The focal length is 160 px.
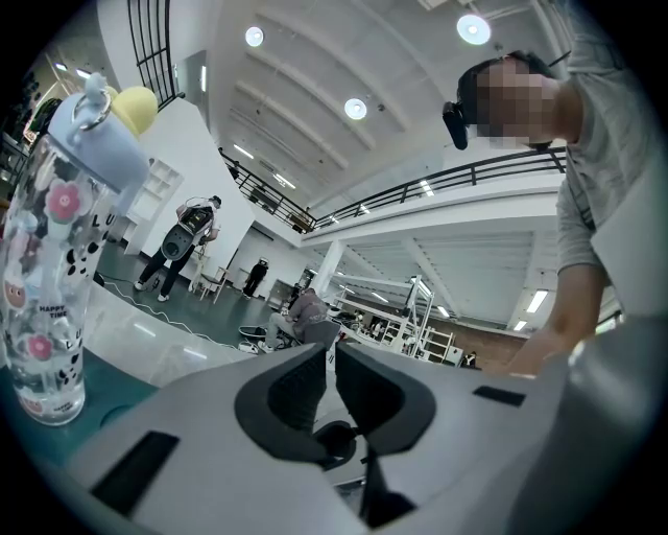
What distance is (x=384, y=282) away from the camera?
2192 millimetres

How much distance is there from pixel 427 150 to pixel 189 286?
606.7 cm

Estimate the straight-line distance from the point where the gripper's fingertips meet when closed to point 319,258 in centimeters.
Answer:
610.6

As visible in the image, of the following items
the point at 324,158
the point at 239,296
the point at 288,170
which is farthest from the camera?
the point at 288,170

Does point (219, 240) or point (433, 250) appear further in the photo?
point (219, 240)

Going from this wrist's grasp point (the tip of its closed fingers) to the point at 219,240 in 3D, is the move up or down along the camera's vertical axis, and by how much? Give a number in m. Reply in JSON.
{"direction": "up", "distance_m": 0.580}

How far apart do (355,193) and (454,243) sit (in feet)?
18.455

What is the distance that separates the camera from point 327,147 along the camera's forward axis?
516.7 centimetres

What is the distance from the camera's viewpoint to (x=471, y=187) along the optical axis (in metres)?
1.400

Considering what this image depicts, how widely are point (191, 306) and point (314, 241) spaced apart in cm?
344.7

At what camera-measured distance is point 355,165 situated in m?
5.355

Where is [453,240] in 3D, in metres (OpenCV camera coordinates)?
(1.973, -0.392, 2.193)

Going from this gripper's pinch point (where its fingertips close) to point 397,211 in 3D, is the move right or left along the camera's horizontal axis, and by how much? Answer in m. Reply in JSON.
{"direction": "right", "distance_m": 0.972}

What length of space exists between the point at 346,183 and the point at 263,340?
5574 mm

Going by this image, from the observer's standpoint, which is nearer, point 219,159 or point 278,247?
point 219,159

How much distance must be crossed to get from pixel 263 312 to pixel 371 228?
3473 mm

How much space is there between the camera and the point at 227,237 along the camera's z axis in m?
3.098

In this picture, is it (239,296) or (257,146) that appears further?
(257,146)

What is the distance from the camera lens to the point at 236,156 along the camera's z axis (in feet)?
20.605

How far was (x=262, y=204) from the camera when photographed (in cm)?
502.8

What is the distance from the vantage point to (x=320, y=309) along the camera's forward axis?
6.457 feet

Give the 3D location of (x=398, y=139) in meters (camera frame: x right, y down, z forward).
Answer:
(1.983, -3.815, 3.832)

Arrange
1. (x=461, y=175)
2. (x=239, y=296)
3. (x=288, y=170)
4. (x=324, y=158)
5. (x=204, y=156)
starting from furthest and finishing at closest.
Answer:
(x=288, y=170) → (x=324, y=158) → (x=239, y=296) → (x=204, y=156) → (x=461, y=175)

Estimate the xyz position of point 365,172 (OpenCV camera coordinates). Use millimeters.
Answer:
(1072, -3001, 4652)

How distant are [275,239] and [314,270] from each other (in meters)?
2.032

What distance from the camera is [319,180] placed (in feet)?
23.026

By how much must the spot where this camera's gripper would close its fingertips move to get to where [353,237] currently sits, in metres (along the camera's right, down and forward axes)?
(0.397, -0.593, 2.973)
